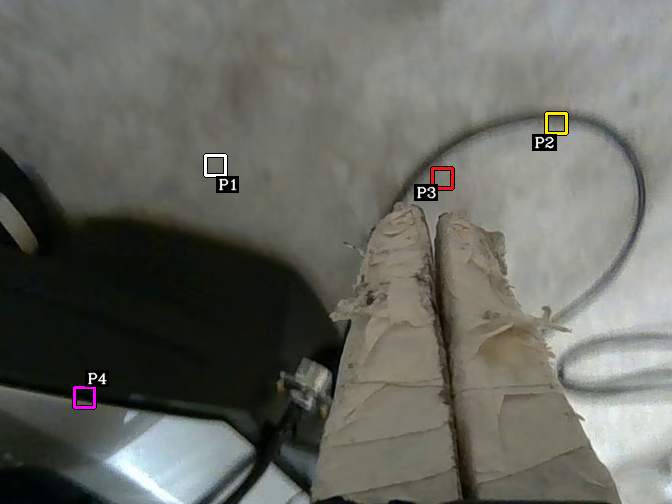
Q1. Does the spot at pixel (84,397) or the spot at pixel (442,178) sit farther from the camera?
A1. the spot at pixel (442,178)

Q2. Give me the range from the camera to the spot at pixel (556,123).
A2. 42.7 centimeters

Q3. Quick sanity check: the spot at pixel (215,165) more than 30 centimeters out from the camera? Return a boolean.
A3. true

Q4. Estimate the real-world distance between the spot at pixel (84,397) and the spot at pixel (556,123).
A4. 36.8 centimeters

